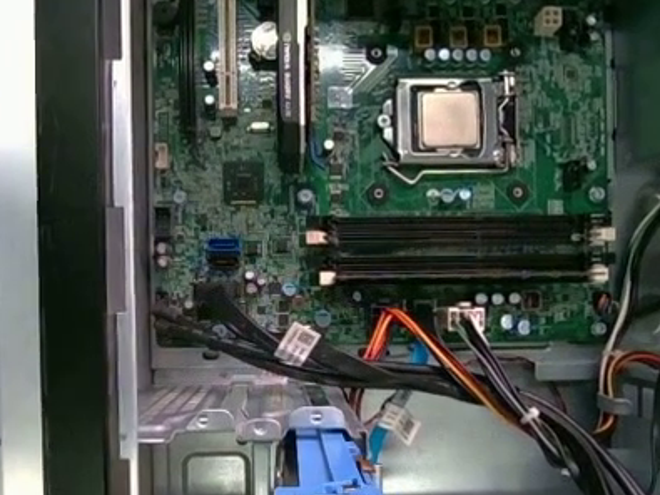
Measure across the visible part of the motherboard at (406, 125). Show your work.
True size ≈ 24.4 cm
Endpoints: (154, 125), (609, 125)
Size in pixels = 609 − 154 = 455 px
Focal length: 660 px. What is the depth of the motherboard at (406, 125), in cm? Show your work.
Distance from the camera = focal length × true size ÷ size in pixels = 660 × 24.4 ÷ 455 = 35.4 cm
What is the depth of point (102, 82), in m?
0.19
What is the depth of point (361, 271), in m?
0.34
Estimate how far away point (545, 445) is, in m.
0.30
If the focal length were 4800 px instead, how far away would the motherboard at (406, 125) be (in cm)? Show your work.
Distance from the camera = focal length × true size ÷ size in pixels = 4800 × 24.4 ÷ 455 = 257.4 cm
